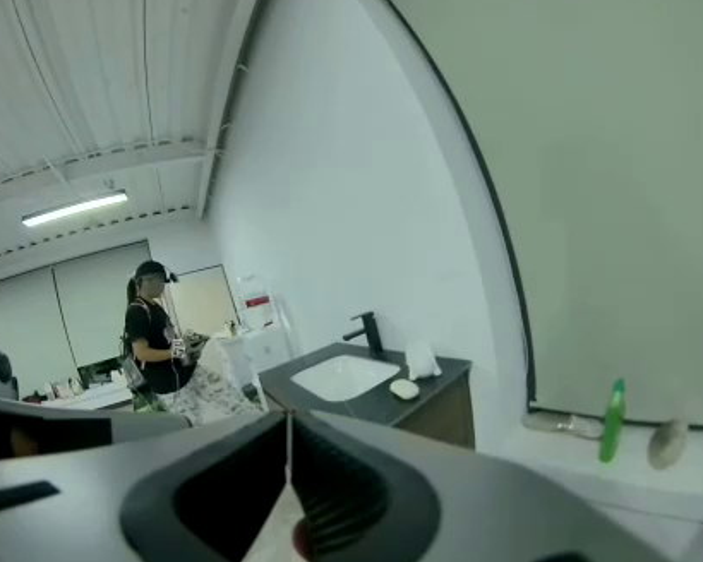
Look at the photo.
Seen from the camera, point (275, 153) lies at a depth of 1.45 m.
Point (249, 382) lies at roughly 2.21 m from the camera.
The z-distance from the camera to point (208, 321) is 3.32 m.
